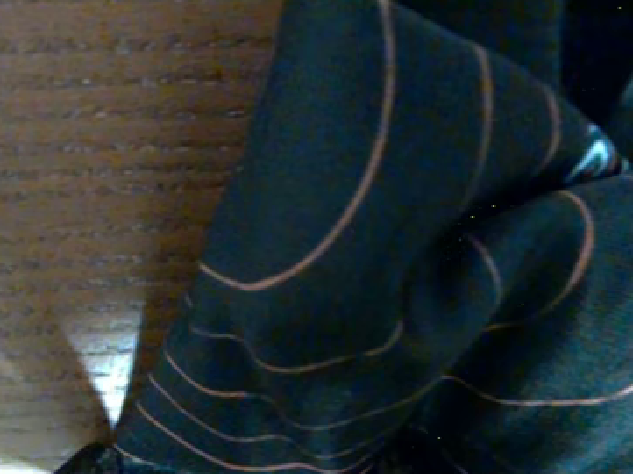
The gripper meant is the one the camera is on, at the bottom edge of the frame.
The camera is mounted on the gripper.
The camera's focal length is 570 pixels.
Operator: How would you describe where the fabric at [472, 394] is, relative to the fingers, on all three gripper axes? Use a full sentence.
Robot: The move is 36 mm to the right, 16 mm up and 0 mm forward.
